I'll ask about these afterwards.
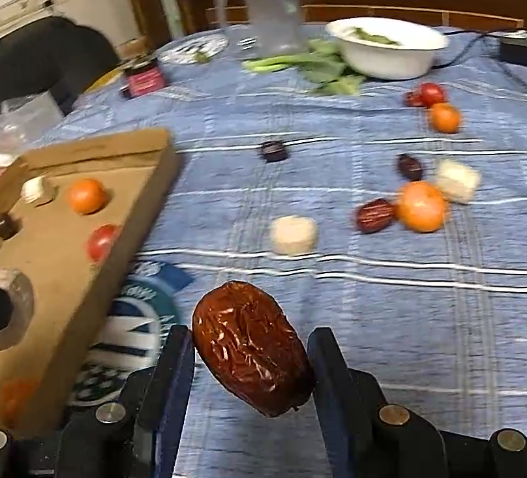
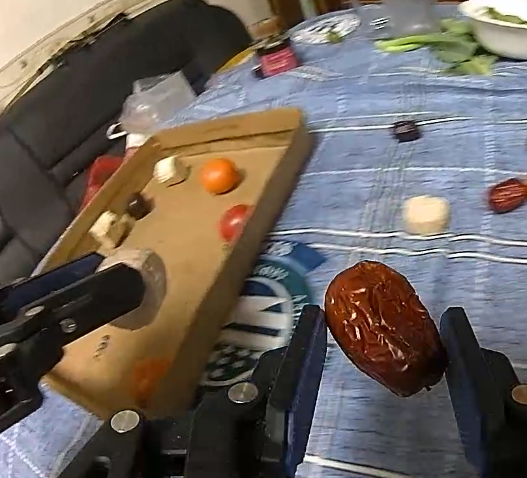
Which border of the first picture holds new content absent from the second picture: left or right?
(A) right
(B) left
A
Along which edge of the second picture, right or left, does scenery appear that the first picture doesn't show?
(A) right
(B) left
B
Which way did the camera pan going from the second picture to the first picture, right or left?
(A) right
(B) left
A
